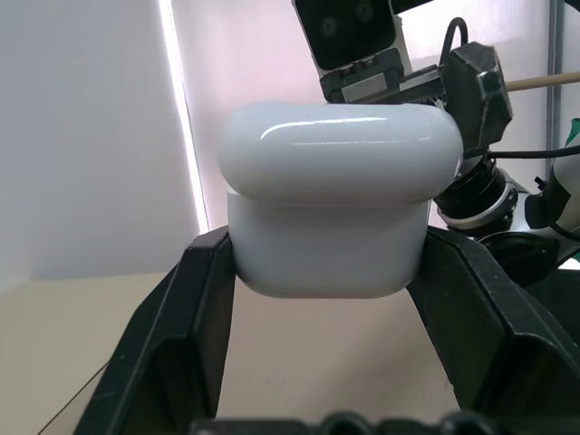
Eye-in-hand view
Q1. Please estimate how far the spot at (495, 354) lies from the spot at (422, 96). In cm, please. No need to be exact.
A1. 12

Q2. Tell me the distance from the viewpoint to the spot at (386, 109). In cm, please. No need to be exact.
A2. 7

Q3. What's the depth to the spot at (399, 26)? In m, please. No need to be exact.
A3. 0.16

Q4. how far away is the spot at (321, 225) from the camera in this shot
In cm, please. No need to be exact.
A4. 8

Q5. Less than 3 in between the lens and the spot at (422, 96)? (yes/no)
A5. No

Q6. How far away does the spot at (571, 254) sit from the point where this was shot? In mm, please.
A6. 293

